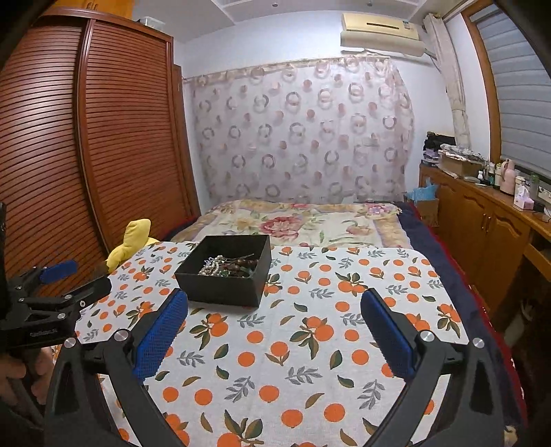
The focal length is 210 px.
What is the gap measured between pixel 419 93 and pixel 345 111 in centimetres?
89.5

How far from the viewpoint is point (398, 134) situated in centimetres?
167.9

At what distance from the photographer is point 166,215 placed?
1.193 m

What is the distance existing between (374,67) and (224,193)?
2.165 metres

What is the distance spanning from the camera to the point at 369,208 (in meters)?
1.341

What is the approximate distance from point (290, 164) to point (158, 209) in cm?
141.0

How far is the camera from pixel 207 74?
5.841ft

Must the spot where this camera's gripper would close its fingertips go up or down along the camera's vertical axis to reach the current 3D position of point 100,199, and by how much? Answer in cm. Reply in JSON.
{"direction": "up", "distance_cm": 18.4}

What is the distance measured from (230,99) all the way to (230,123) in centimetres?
27.9

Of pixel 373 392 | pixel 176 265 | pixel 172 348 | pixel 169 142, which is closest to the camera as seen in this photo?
pixel 373 392

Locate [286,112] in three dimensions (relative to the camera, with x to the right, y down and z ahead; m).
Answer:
(0.119, -1.195, 1.875)

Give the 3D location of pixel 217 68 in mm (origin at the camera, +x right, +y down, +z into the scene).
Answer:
(-616, -1793, 1754)

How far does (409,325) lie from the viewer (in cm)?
6.9

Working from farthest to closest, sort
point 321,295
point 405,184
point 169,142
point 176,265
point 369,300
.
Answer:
point 405,184, point 169,142, point 176,265, point 321,295, point 369,300

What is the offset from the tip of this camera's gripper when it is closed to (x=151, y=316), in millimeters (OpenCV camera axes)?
(-56, 1, -51)

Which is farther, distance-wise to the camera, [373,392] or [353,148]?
[353,148]

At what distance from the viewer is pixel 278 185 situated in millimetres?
2212

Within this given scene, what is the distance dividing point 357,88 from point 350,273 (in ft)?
6.763

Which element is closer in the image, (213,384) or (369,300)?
(369,300)

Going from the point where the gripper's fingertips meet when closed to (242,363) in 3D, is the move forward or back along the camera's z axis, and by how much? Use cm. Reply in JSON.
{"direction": "forward", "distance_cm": 8.5}

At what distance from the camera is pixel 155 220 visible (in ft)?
3.580

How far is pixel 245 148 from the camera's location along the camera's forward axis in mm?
2103

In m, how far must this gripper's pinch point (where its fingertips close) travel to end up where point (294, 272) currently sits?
0.248

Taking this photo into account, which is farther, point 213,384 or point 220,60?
point 220,60

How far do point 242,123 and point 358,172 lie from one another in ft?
4.246

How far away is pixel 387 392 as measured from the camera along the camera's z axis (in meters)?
0.152

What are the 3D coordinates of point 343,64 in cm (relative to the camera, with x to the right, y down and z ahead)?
(69.0, -166.3, 152.3)
